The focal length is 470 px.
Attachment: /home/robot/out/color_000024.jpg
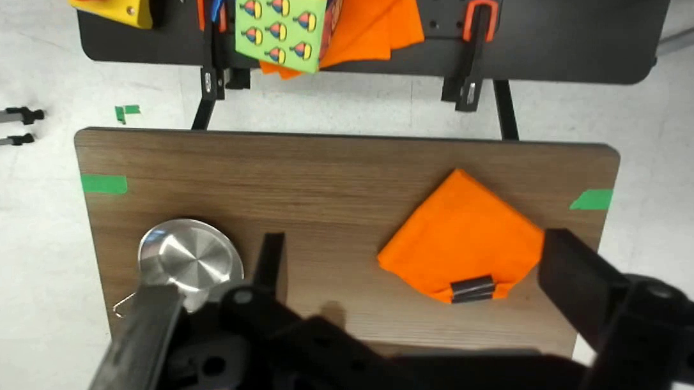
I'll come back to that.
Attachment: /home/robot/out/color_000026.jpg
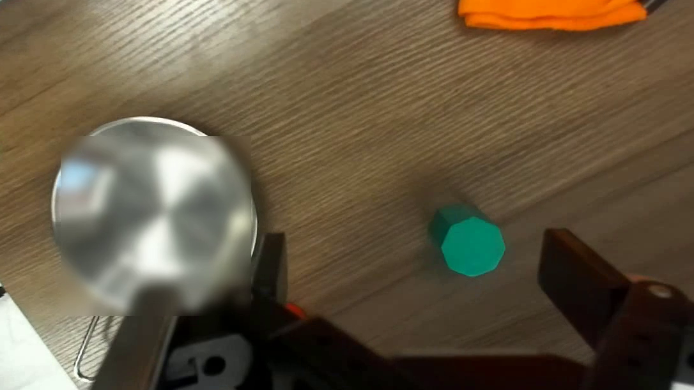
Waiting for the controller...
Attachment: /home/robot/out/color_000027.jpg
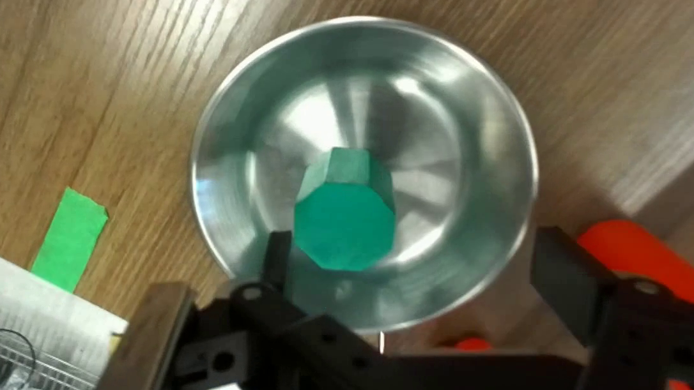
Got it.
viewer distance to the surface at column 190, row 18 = 189 mm
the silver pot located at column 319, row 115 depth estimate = 199 mm
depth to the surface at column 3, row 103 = 207 mm
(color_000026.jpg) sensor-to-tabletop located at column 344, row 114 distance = 317 mm
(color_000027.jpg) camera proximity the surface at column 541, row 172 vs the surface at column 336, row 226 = the surface at column 336, row 226
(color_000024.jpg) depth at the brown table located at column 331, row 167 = 546 mm
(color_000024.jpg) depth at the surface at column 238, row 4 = 386 mm
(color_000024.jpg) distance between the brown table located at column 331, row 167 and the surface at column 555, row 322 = 342 mm
